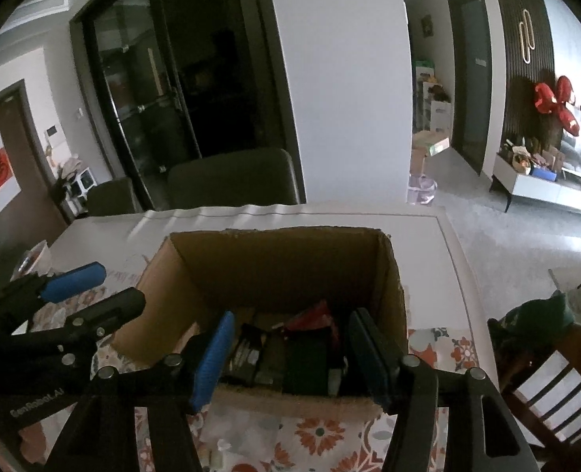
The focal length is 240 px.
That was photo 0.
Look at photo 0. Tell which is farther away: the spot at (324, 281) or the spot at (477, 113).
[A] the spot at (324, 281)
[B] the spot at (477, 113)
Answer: B
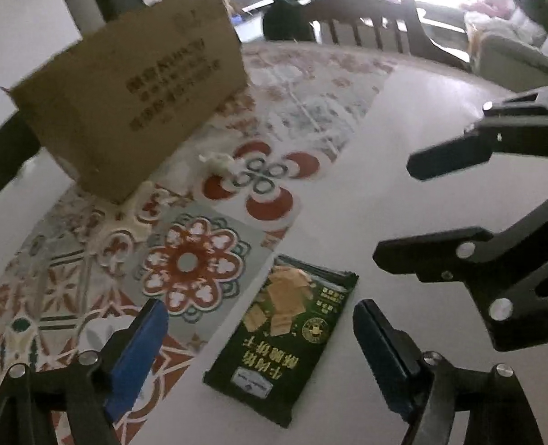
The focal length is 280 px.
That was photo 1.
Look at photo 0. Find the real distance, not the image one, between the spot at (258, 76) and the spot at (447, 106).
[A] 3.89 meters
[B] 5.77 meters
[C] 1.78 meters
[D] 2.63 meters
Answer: D
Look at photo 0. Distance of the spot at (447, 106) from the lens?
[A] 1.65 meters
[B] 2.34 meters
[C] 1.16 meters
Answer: B
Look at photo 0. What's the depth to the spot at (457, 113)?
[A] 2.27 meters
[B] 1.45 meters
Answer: A
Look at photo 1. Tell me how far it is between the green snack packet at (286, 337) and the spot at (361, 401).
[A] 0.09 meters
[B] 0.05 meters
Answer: B
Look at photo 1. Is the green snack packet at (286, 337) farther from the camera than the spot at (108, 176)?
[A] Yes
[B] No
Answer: B
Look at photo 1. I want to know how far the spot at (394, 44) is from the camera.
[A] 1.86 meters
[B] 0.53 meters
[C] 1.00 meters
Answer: B
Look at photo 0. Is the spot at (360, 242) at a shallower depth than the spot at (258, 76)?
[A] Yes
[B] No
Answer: A
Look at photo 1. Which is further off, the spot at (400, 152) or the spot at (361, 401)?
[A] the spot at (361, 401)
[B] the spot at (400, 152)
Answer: B
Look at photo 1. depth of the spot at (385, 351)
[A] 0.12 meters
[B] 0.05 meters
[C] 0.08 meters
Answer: C
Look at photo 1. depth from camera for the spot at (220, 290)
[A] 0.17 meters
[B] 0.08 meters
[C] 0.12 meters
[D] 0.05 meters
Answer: A
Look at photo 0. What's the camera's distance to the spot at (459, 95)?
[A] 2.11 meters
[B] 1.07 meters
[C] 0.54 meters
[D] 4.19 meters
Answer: A
